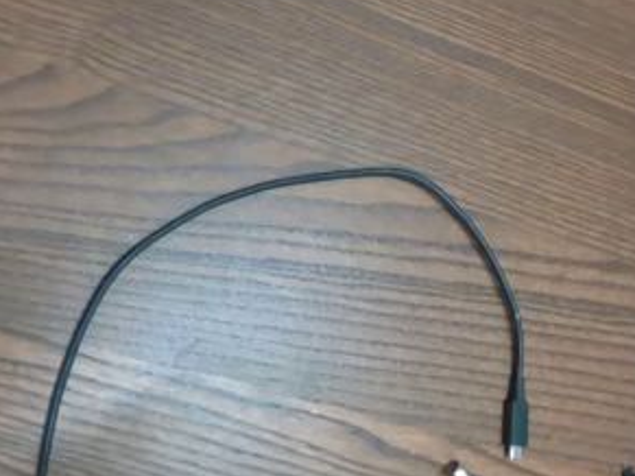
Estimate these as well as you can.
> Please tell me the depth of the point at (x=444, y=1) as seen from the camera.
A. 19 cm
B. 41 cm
B
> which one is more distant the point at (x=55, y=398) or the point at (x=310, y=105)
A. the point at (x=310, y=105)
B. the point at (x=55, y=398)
A
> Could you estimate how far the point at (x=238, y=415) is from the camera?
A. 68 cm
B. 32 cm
B
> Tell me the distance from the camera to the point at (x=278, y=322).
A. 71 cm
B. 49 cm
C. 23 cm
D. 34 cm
D
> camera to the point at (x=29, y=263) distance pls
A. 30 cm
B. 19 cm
A
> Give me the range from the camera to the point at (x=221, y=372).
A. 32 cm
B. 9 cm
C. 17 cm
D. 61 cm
A
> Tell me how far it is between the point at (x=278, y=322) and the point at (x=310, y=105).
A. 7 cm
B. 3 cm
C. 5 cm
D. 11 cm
D
